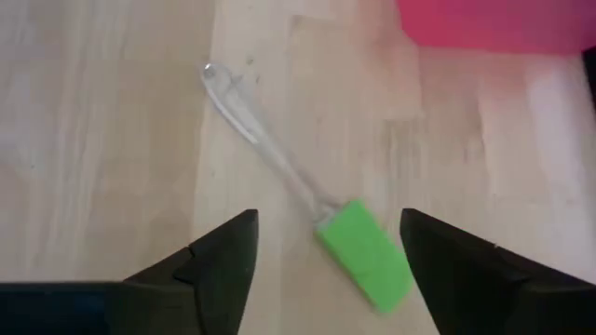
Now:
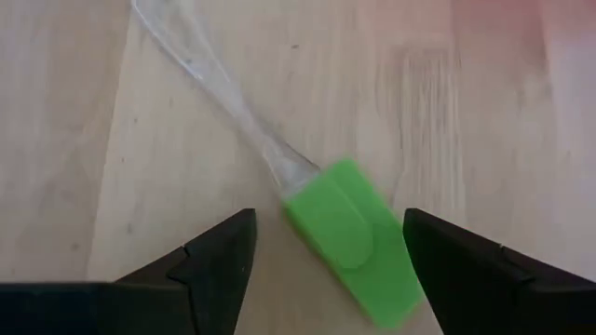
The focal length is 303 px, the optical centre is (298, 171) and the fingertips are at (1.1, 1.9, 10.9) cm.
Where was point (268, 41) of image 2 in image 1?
[305, 119]
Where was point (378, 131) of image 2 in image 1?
[376, 180]
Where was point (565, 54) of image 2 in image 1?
[493, 121]
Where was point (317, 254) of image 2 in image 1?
[339, 264]
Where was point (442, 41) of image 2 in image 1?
[415, 114]
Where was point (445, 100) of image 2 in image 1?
[418, 156]
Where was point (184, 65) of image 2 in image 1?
[244, 133]
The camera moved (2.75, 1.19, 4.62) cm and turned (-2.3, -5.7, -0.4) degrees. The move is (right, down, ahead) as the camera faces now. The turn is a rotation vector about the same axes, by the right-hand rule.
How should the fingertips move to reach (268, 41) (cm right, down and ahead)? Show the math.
In image 1: (305, 119)
Lens distortion: small
Corrected for the turn = (305, 119) rotated by (2.3, 5.7, 0.4) degrees = (336, 106)
Disparity in x = 336 - 268 = 68 px
Pixels from centre = 336 - 298 = 38 px
Depth = (focal length * move right - pixels from centre * move ahead) / disparity = (303 * 2.75 - 38 * 4.62) / 68 = (833.25 - 175.56) / 68 = 657.69 / 68 = 9.7 cm
Right of the camera = (x - centre x) * depth / focal length = (268 - 298) * 9.7 / 303 = -1.0 cm
Down from the camera = (y - centre y) * depth / focal length = (41 - 171) * 9.7 / 303 = -4.2 cm
Offset = (right, down, depth) - fingertips = (-1.0, -4.2, 9.7) - (1.1, 1.9, 10.9) = (-2.1, -6.1, -1.2) cm
Would the fingertips close on that exact spot? no
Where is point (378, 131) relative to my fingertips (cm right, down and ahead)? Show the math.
In image 1: (376, 180)
Lens distortion: small
Corrected for the turn = (376, 180) rotated by (2.3, 5.7, 0.4) degrees = (409, 169)
Disparity in y = 169 - 131 = 38 px
Pixels from centre = 169 - 171 = -2 px
Depth = (focal length * move down - pixels from centre * move ahead) / disparity = (303 * 1.19 - (-2) * 4.62) / 38 = (360.57 - (-9.24)) / 38 = 369.81 / 38 = 9.7 cm
Right of the camera = (x - centre x) * depth / focal length = (378 - 298) * 9.7 / 303 = 2.6 cm
Down from the camera = (y - centre y) * depth / focal length = (131 - 171) * 9.7 / 303 = -1.3 cm
Offset = (right, down, depth) - fingertips = (2.6, -1.3, 9.7) - (1.1, 1.9, 10.9) = (1.5, -3.2, -1.2) cm
Would the fingertips close on that exact spot? no
